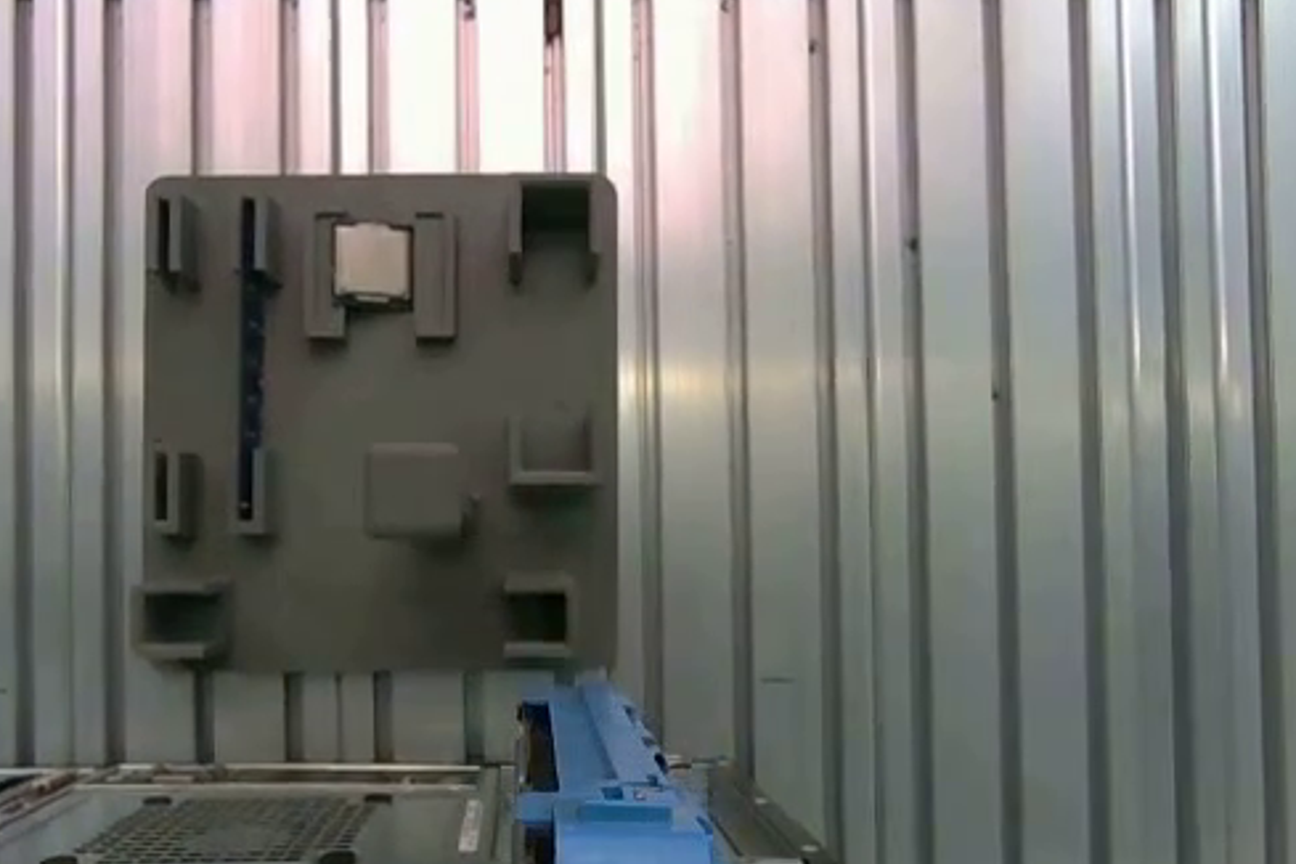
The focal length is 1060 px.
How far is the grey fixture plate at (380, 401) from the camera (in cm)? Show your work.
True size ≈ 21.5 cm
Edges: (375, 178), (375, 669)
Apparent size = 669 - 178 = 491 px
Depth = focal length * true size / apparent size = 1060 * 21.5 / 491 = 46.4 cm
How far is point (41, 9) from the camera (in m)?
0.472
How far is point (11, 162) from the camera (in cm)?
47.0
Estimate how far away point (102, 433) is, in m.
0.468
